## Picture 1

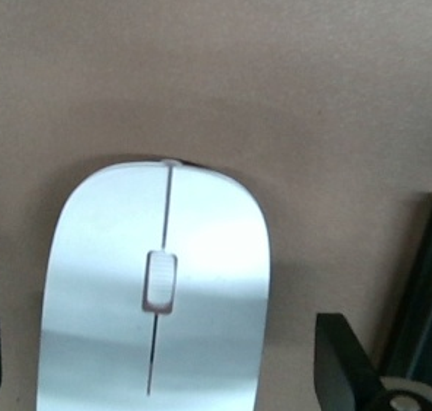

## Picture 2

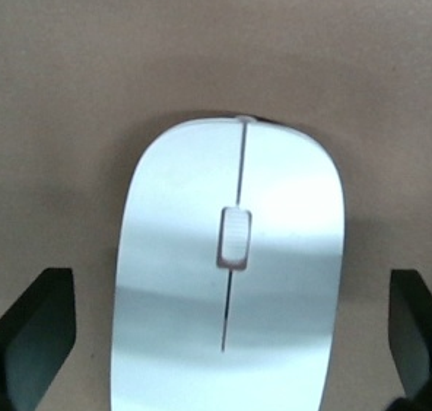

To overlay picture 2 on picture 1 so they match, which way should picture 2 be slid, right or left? left
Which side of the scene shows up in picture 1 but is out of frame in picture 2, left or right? right
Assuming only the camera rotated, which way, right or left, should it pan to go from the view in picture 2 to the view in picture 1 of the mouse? right
